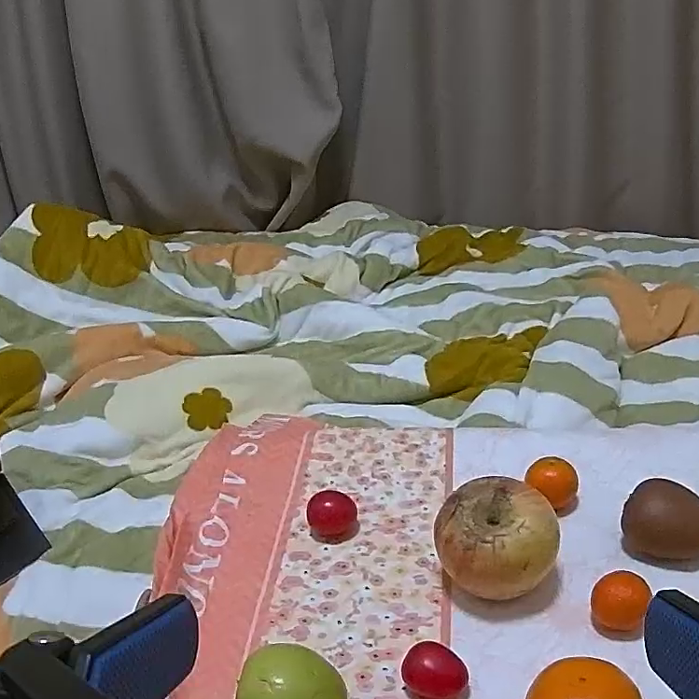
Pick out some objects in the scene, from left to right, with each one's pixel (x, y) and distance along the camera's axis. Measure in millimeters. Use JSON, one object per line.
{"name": "red radish", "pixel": [331, 514], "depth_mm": 449}
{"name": "yellow onion", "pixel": [497, 538], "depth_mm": 378}
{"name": "orange fruit", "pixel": [554, 477], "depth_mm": 464}
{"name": "orange fruit", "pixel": [620, 601], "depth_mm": 373}

